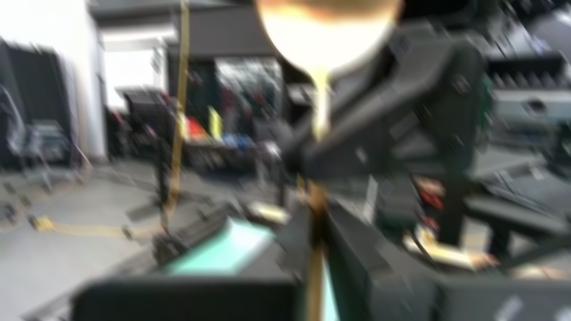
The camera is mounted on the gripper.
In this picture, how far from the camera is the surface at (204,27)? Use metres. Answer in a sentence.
I'd say 3.92 m.

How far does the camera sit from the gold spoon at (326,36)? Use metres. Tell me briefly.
0.10 m.

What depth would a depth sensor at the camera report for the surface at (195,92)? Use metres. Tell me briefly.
4.09 m.

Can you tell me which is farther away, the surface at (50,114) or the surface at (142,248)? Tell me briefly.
The surface at (50,114), I'd say.

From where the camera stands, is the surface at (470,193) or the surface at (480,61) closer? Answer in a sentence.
It looks like the surface at (480,61) is nearer.

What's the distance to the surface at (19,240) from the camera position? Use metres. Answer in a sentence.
Its depth is about 2.42 m.

